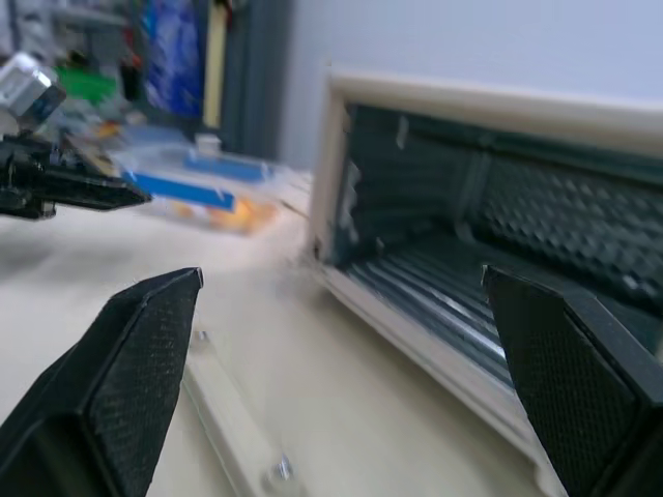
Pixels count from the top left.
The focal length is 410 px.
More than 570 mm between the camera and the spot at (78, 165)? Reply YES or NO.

NO

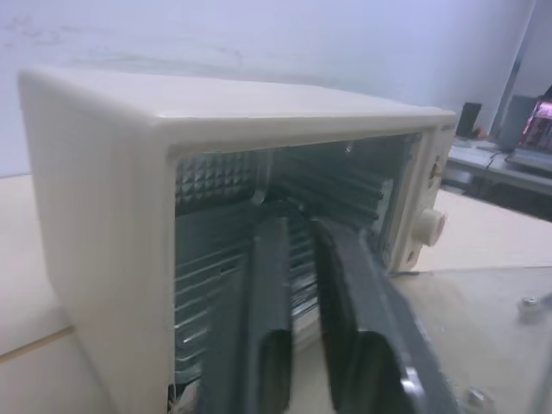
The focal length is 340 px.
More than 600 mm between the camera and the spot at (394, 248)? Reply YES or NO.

NO

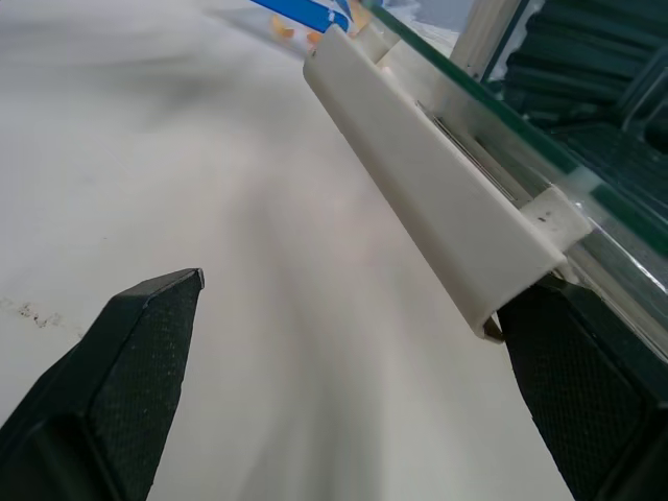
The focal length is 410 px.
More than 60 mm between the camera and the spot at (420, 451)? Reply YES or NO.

YES

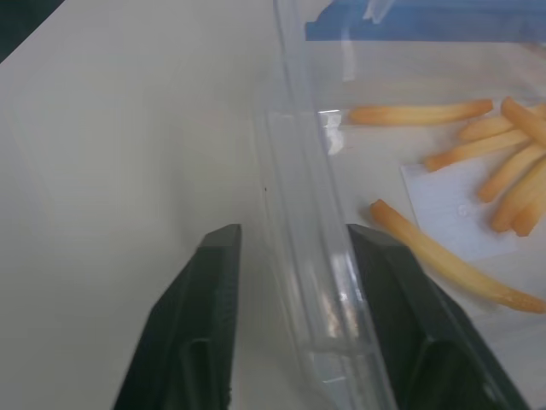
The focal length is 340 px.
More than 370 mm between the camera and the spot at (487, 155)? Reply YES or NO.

NO

